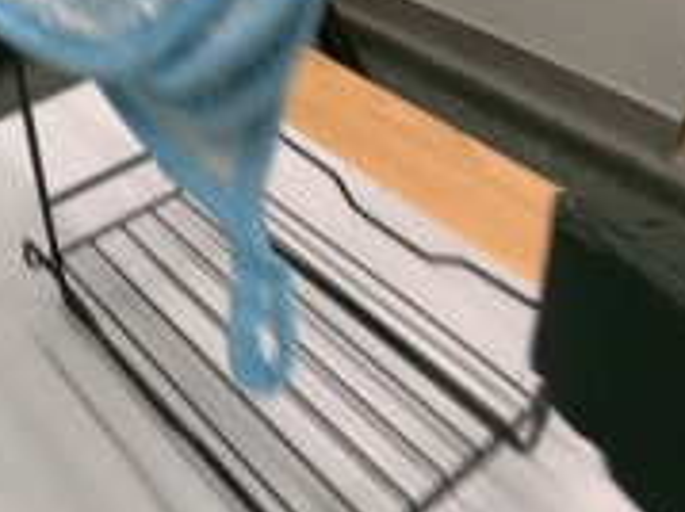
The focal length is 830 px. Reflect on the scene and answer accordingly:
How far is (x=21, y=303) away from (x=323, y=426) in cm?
16.2

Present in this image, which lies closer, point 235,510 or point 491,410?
point 235,510

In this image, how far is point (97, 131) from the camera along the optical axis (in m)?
0.505

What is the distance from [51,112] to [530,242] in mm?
303

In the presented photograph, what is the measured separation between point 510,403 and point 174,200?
0.674 ft

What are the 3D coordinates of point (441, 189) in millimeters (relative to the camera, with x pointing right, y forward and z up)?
(57, 518, 41)

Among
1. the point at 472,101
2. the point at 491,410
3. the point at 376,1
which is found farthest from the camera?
the point at 376,1

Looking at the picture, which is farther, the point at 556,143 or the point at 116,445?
the point at 556,143

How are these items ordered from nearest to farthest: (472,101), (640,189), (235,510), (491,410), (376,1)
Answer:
(235,510) → (491,410) → (640,189) → (472,101) → (376,1)

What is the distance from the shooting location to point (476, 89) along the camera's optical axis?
1.649 metres

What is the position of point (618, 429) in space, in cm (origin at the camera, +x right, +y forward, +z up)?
(2.7, 9.2, -1.7)

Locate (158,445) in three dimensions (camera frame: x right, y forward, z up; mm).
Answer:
(-79, 356, -81)

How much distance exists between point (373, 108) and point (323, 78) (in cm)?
4.9

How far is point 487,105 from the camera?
1617 mm

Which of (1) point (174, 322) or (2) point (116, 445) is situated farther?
(1) point (174, 322)

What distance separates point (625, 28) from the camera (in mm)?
1473

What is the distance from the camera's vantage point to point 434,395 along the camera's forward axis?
39.0cm

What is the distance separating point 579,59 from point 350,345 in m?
1.285

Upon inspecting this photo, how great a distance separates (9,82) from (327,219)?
1396 mm

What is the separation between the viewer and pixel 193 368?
1.265 feet

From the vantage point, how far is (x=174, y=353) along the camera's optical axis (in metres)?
0.390

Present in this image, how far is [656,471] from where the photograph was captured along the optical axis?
0.087 m

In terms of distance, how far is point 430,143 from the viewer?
0.547 metres
